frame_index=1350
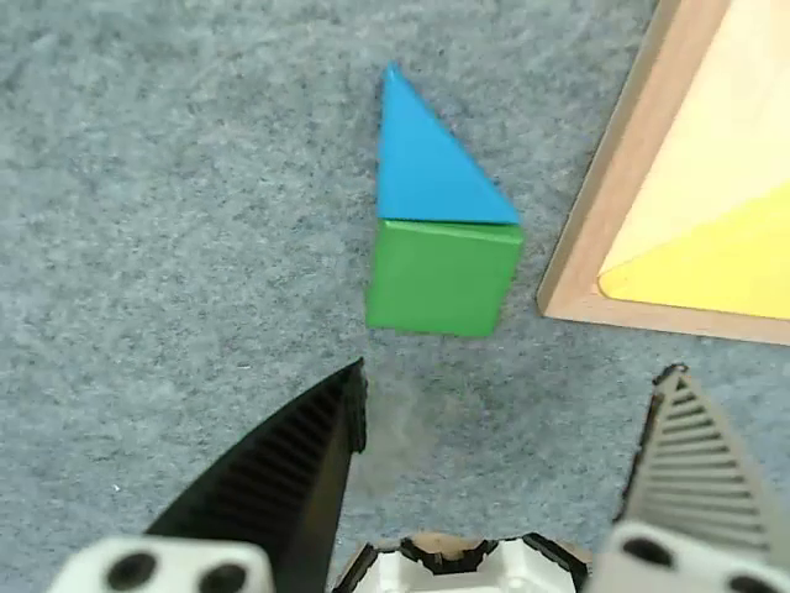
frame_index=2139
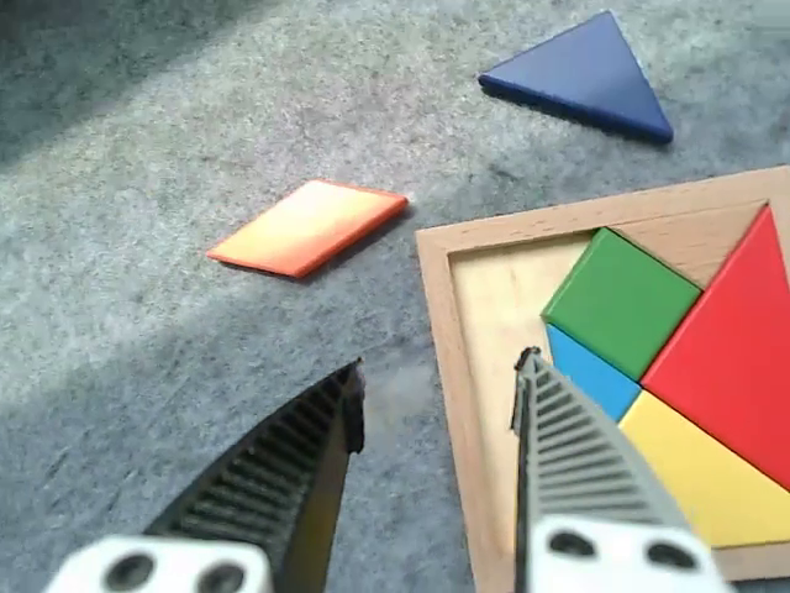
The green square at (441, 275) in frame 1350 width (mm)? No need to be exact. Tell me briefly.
Close to 35 millimeters.
